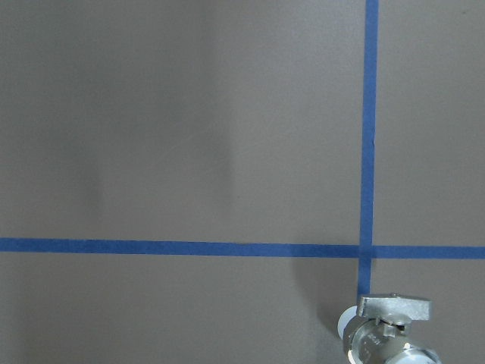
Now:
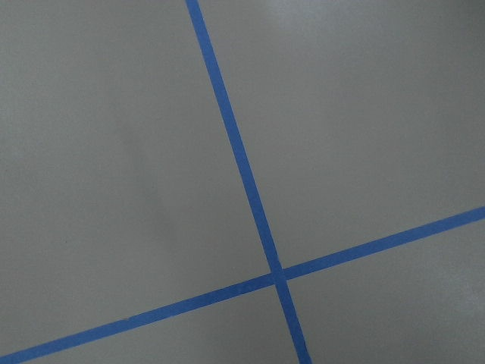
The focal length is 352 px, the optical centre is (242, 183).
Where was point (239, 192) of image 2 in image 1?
out of view
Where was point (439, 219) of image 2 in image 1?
[30, 236]
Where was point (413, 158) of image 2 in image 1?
[25, 158]
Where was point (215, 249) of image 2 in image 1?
out of view
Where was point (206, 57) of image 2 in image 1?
out of view
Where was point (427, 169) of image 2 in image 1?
[36, 177]
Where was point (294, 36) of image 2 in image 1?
out of view
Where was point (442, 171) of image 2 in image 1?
[52, 185]
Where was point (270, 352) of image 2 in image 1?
out of view
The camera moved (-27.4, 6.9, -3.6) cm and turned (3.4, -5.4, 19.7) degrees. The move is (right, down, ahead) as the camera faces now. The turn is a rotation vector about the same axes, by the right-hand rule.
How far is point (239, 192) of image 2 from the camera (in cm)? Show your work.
Match in image 1: out of view, so can't triangulate
Depth ≈ 30.5 cm
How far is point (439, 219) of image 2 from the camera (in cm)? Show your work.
Match in image 1: (30, 236)
Lens distortion: small
Corrected for the turn = (30, 236) rotated by (-3.4, 5.4, -19.7) degrees = (102, 315)
Shift in x = 102 - 439 = -337 px
Pixels from centre = 102 - 242 = -140 px
Depth = (focal length × move right - pixels from centre × move ahead) / shift = (352 × (-27.4) - (-140) × (-3.6)) / (-337) = (-9644.8 - 504) / (-337) = -10148.8 / (-337) = 30.1 cm
